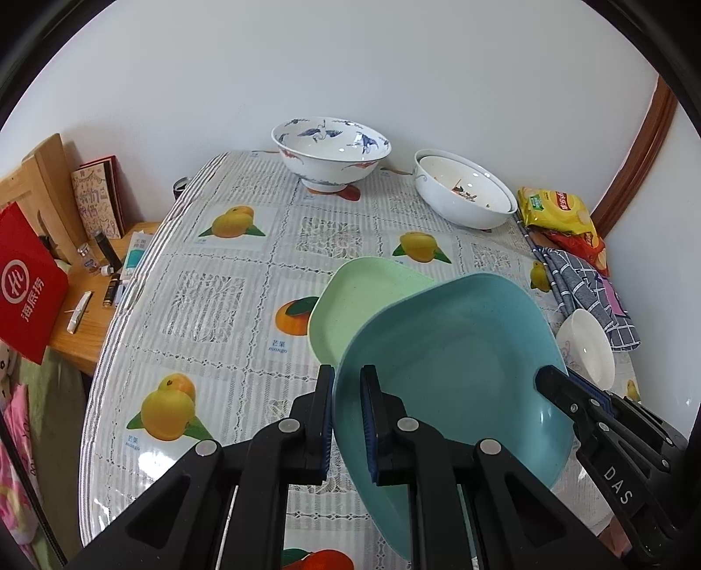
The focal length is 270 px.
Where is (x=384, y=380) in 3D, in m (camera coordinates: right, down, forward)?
(0.019, 0.038, 0.130)

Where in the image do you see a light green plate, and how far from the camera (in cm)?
(364,294), 27.6 cm

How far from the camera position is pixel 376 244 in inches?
12.87

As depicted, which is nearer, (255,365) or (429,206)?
(255,365)

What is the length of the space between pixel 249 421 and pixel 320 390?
0.457 ft

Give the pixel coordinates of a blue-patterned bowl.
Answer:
(331, 154)

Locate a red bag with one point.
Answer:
(26, 285)

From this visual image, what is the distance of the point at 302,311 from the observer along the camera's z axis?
266 mm

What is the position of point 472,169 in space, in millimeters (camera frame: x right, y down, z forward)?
(247, -267, 438)

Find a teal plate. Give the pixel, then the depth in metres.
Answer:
(451, 373), 0.140 metres

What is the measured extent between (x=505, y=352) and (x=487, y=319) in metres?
0.026

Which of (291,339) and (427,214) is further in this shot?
(427,214)

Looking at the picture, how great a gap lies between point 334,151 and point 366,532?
20.53 inches

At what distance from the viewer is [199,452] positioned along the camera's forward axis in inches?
2.41

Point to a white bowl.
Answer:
(585, 347)

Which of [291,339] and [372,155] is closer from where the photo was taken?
[291,339]

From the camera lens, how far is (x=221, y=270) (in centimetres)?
27.5

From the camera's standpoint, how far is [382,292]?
28.1 centimetres

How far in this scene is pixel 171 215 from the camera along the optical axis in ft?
1.027

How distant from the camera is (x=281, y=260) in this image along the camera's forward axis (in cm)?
29.6

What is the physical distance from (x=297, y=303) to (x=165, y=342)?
0.465 ft

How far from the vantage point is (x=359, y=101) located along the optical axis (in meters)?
0.378

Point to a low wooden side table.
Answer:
[88,303]
